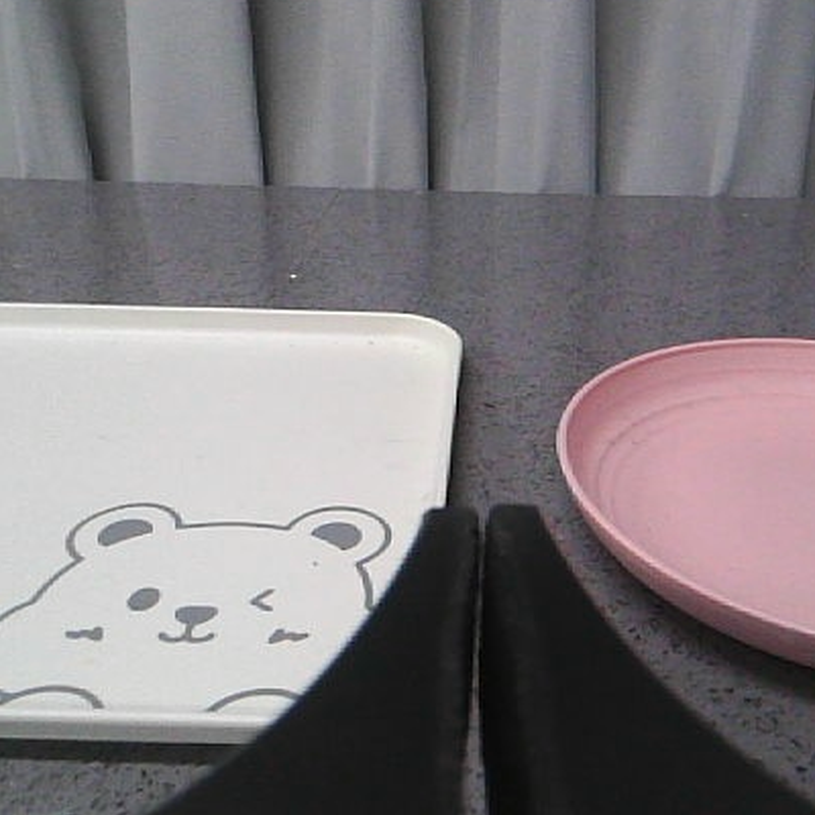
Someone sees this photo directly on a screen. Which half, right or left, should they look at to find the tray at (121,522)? Left
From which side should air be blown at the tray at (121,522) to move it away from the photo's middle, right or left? Right
